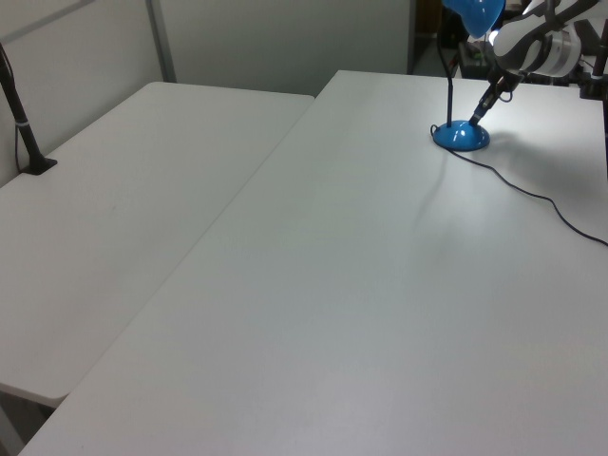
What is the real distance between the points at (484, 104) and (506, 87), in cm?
6.0
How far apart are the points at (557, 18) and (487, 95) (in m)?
0.316
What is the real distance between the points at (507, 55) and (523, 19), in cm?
7.1
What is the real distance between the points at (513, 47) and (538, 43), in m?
0.045
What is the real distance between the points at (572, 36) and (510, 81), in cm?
17.8
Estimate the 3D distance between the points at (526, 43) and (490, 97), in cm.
24.8
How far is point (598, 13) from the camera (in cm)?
101.5
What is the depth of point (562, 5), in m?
1.044
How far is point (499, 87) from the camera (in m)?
1.342
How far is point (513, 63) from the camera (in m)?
1.156
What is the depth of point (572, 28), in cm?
117.5
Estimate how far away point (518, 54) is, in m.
1.139
